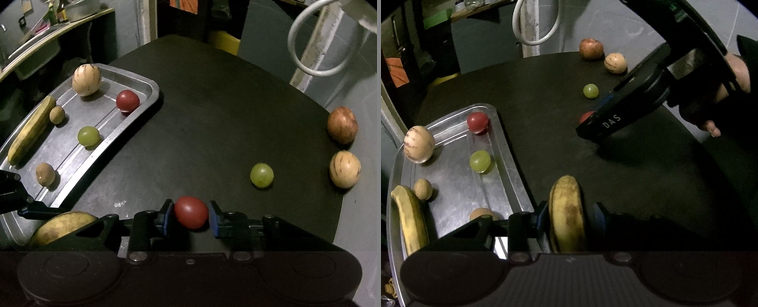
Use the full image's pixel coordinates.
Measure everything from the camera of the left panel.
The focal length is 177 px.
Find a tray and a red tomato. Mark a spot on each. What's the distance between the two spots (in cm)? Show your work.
Tray: at (141, 104), depth ≈ 21.9 cm
Red tomato: at (191, 212), depth ≈ 14.1 cm
Difference in the image plane ≈ 13.5 cm
Depth difference = 21.9 - 14.1 = 7.8 cm
Distance = sqrt(difference in the image plane^2 + depth difference^2) = sqrt(13.5^2 + 7.8^2) = 15.6 cm
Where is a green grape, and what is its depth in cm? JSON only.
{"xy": [261, 175], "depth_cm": 17.6}
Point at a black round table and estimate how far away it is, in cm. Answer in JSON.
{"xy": [212, 106], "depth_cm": 24.5}
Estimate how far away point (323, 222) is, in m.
0.171
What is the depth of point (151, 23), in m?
0.659
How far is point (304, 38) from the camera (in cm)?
58.3
